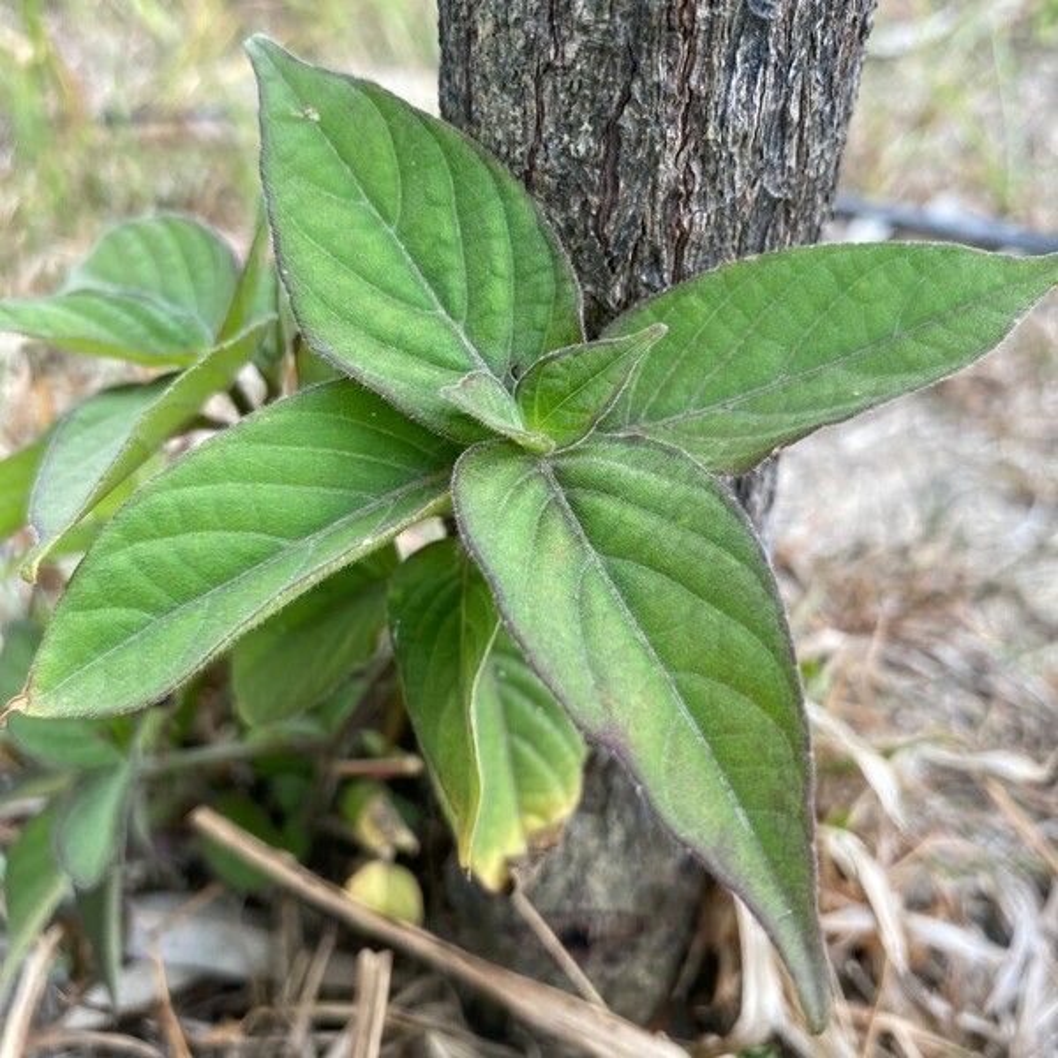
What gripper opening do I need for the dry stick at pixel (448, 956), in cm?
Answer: 0.6cm.
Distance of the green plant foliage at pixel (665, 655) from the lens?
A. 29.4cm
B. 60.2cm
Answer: A
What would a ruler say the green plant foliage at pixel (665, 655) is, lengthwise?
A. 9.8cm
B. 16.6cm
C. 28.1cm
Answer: A
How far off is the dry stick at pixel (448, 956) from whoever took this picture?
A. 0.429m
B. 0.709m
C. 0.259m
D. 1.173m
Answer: A
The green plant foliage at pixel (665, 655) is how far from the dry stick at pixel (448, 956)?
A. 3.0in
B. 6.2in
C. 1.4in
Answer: B
